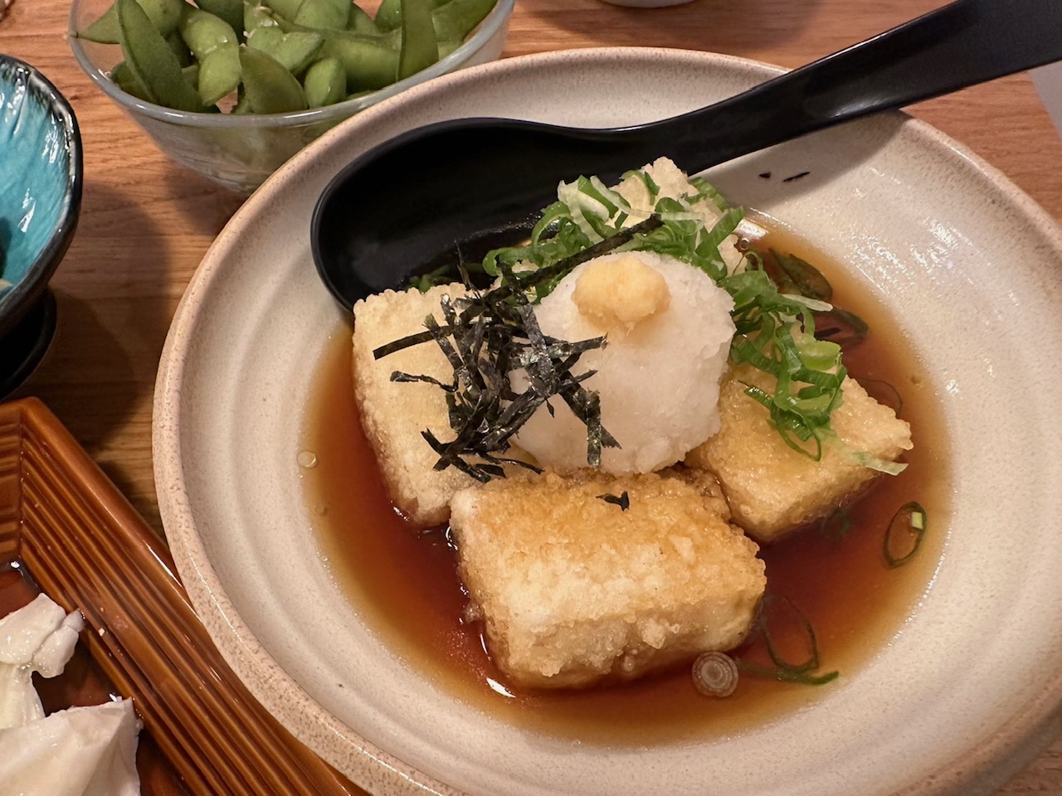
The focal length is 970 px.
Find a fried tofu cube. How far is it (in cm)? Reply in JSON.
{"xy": [603, 573], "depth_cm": 16.7}
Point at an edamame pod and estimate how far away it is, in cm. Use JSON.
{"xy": [362, 59], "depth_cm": 22.5}
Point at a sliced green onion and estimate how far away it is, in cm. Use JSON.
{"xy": [905, 534], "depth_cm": 19.2}
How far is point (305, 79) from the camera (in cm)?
22.2
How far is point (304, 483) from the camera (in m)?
0.192
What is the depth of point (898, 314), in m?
0.214
